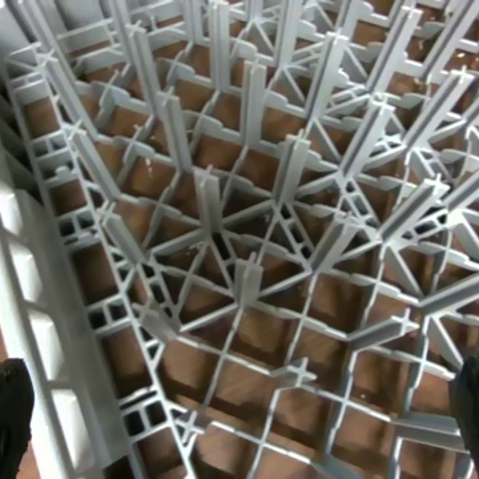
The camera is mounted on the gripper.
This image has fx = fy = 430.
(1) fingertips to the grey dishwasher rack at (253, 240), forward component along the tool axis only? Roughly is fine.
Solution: 18 cm.
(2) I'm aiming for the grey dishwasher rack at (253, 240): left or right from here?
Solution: Right.
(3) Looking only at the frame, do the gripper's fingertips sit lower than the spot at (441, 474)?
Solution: No.
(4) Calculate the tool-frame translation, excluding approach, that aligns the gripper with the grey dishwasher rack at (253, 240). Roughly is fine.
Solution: 1 cm right; 5 cm down.
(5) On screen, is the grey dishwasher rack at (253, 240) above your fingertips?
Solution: Yes.
